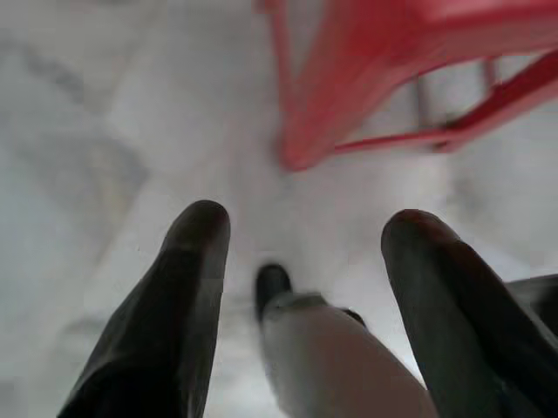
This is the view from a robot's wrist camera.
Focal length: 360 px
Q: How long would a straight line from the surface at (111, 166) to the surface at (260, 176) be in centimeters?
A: 25.1 cm
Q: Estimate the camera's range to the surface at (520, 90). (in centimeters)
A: 41.6 cm
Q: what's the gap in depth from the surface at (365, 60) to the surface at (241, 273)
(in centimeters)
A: 33.9 cm
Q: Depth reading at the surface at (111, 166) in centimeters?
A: 59.2 cm
